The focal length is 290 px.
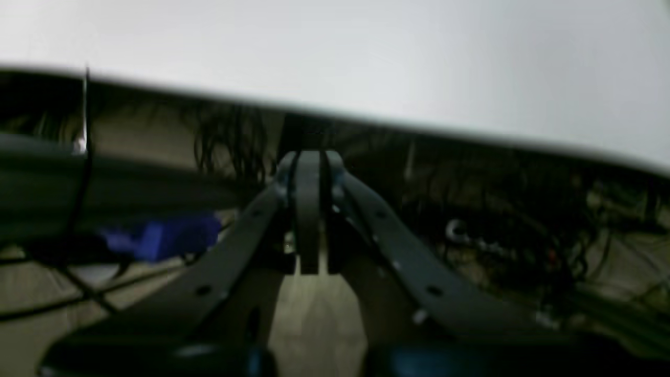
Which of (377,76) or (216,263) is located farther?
(377,76)

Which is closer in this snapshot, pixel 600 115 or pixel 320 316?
pixel 600 115

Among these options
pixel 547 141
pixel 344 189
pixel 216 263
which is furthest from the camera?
pixel 547 141

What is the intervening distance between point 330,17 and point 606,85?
177mm

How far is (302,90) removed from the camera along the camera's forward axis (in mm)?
180

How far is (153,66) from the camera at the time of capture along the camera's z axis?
0.185 meters

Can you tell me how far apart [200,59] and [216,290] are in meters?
0.176

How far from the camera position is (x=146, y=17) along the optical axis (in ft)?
0.609

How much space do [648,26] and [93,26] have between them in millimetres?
352

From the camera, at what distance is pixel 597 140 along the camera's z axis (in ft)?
0.569

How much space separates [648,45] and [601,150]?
0.070 meters

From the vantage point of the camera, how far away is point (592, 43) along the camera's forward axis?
0.173 metres

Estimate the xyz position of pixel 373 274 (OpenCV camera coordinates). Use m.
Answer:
(0.010, 0.021, 0.072)

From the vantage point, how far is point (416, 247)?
0.230ft

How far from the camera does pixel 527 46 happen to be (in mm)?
175

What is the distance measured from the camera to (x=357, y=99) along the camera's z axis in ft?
0.586

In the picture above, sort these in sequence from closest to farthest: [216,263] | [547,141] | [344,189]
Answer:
[216,263] < [344,189] < [547,141]

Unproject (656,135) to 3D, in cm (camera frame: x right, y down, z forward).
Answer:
(19.8, -3.3, 17.3)

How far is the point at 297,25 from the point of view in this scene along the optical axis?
18.1cm

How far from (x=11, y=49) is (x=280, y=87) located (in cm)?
18.8

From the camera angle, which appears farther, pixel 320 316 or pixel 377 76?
pixel 320 316

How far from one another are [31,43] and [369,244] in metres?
0.269

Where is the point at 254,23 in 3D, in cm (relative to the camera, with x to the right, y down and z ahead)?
(-5.2, -10.5, 18.2)
